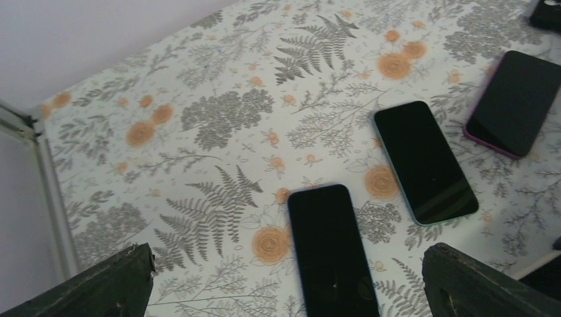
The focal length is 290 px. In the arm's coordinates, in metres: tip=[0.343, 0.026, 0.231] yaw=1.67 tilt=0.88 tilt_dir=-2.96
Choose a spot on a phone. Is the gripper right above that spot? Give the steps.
Phone: at (339, 295)
Spot straight below the gripper: (310, 281)
Offset right in the picture ≈ 0.029 m
Offset up in the picture ≈ -0.013 m
Picture right, in the arm's axes = (cos(yaw), sin(yaw)) = (cos(1.67), sin(1.67)) = (-0.099, 0.995)
Picture up, in the arm's axes = (-sin(yaw), cos(yaw)) = (-0.995, -0.099)
Move = offset right * picture right + offset up * picture up = 0.029 * (-0.099, 0.995) + (-0.013) * (-0.995, -0.099) = (0.010, 0.030) m
Target = tip + move = (0.343, 0.026) + (0.010, 0.030) = (0.353, 0.056) m
Distance to move = sqrt(0.010^2 + 0.030^2) = 0.032 m
Lined up (within 0.02 m)? 0.032 >= 0.02, so no
